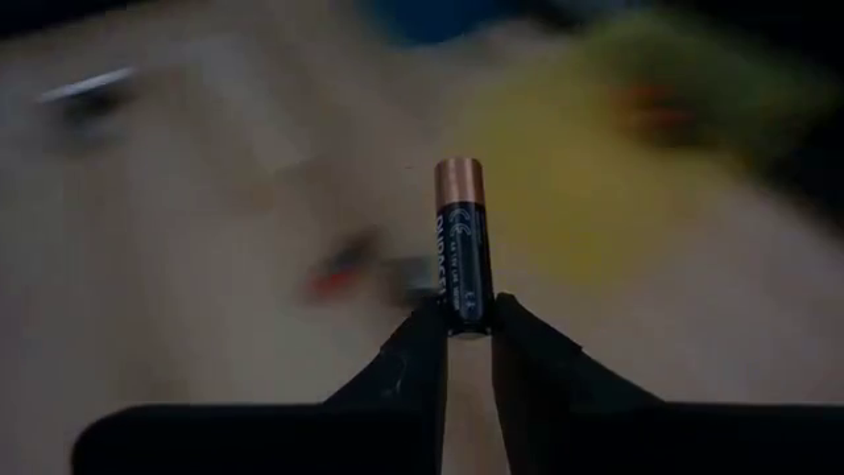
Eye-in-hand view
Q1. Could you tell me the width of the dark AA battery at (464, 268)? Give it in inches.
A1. The dark AA battery at (464, 268): about 0.5 in.

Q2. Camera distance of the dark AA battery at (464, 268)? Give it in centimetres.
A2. It's 9.7 cm away.

